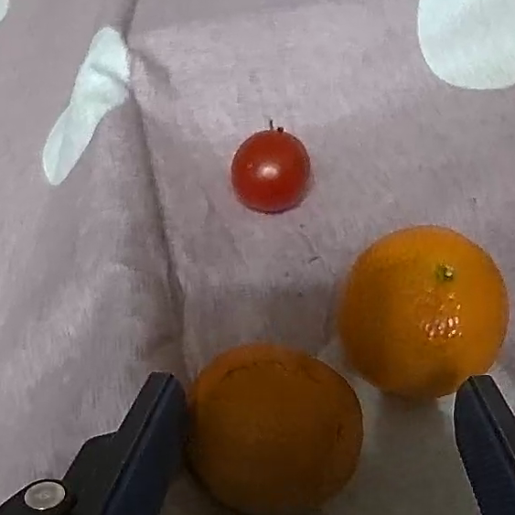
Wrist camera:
To hold on to the brighter orange located at (x=424, y=311) for as long as possible while panning, which way should the camera go, right or left?
Answer: right
To bring the brighter orange located at (x=424, y=311) into the middle of the view after focusing on the single tomato located at (x=271, y=171), should I tell the operator to pan right or left?
Answer: right
